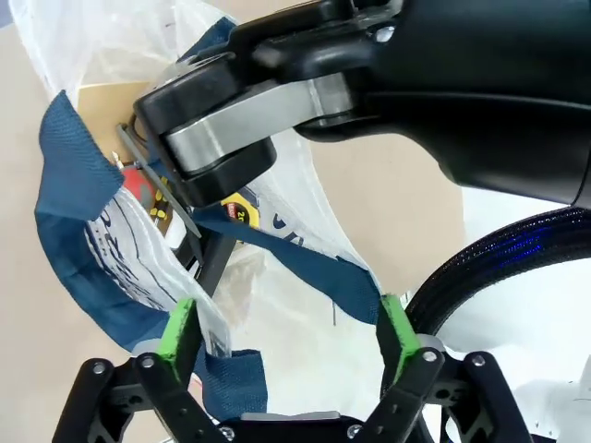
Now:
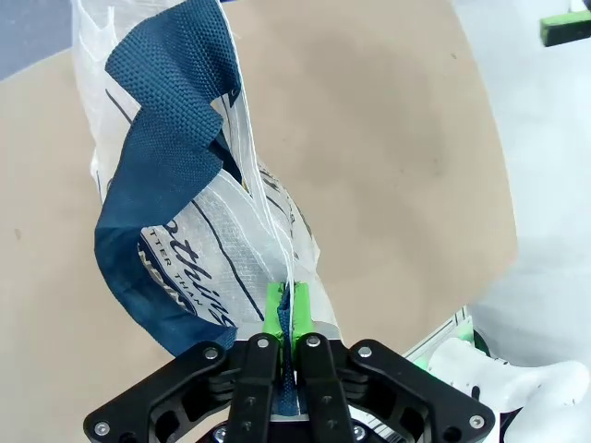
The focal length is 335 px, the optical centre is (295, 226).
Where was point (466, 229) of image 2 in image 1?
[411, 219]
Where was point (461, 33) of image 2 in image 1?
hidden
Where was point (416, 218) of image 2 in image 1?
[363, 206]
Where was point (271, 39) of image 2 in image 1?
[232, 19]
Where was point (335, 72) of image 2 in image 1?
hidden
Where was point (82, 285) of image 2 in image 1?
[30, 268]
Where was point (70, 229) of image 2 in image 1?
[18, 210]
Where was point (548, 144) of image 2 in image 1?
hidden
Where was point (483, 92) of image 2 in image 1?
hidden
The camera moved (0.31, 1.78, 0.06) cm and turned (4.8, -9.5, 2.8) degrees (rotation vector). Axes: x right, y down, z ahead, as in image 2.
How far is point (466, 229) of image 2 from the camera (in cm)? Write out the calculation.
Same point in image 1: (411, 219)
Lens distortion: too large to triangulate
Depth: about 55.4 cm
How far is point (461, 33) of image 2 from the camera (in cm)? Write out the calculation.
Same point in image 1: hidden, so can't triangulate
Depth: about 53.1 cm
